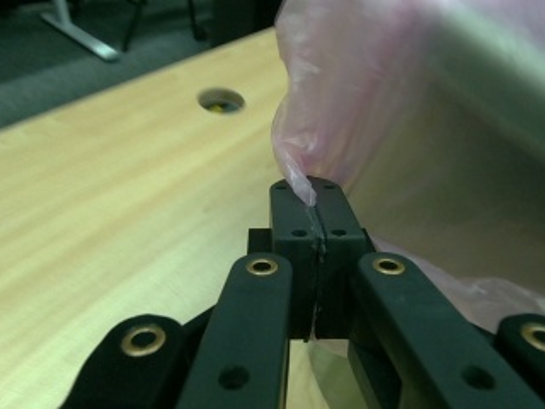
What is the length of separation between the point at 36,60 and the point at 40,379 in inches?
66.81

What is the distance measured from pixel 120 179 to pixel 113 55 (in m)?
1.533

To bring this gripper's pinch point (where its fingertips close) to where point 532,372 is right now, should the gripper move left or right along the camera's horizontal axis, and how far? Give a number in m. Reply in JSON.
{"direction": "right", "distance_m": 0.028}

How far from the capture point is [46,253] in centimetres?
23.8

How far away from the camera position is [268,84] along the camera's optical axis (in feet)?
1.406

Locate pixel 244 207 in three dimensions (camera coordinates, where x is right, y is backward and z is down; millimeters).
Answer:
(-22, -293, 2)

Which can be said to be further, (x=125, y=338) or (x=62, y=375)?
(x=62, y=375)

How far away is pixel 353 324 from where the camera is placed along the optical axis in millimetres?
81

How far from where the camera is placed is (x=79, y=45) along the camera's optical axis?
1.629 m

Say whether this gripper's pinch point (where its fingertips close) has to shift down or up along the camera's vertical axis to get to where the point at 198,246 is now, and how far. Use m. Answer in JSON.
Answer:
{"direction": "down", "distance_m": 0.022}

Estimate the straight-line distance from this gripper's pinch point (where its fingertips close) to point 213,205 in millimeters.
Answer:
184

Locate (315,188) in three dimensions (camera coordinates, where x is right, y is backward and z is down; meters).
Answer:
(0.013, -0.109, -0.005)

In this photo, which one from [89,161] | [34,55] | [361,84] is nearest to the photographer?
[361,84]

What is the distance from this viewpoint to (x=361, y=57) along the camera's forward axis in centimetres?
11.2

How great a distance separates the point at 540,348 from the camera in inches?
2.20

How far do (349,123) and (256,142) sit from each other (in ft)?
0.761

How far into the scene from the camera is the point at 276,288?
0.223 feet

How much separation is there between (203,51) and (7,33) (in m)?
0.840

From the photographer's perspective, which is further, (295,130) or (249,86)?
(249,86)

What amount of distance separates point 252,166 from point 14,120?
4.171 ft

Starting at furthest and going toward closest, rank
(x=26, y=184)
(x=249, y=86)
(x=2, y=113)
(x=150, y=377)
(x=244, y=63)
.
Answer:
(x=2, y=113), (x=244, y=63), (x=249, y=86), (x=26, y=184), (x=150, y=377)

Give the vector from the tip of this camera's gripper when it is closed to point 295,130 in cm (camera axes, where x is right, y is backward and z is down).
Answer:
(-0.2, -0.8, -3.2)

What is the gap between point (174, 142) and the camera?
13.10 inches

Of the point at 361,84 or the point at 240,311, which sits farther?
the point at 361,84

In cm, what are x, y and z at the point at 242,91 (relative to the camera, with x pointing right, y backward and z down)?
(-3.3, -40.8, -12.5)

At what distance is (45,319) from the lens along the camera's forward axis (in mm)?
210
